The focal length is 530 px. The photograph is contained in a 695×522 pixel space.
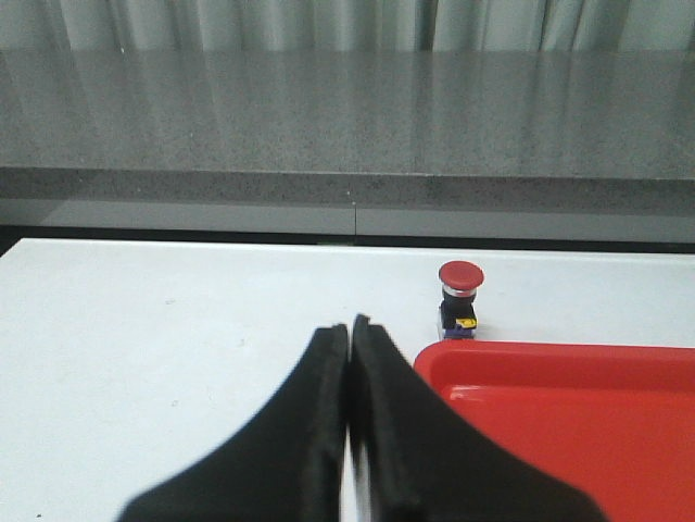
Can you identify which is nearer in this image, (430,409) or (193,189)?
(430,409)

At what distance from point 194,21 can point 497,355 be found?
100.8cm

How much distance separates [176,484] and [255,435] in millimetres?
14

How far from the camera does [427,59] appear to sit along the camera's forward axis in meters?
1.071

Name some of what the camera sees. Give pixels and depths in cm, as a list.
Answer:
- red tray [566,404]: 43.3 cm

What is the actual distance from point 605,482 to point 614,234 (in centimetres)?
32.0

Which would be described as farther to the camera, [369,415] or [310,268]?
[310,268]

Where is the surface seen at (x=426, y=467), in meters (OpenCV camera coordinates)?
(0.009, 0.028, 0.064)

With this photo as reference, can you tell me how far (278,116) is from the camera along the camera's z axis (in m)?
0.774

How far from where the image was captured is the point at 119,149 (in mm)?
669

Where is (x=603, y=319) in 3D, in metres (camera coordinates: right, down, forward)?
(0.249, 0.080, 0.524)

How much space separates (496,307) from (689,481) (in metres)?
0.216

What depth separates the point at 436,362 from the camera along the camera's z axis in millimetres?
443

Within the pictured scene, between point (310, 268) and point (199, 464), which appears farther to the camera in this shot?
point (310, 268)

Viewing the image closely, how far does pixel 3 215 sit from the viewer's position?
66.9cm

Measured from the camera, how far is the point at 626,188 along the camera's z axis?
1.890 ft

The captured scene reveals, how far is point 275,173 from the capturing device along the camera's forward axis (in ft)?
1.983

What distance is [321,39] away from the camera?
1160 mm
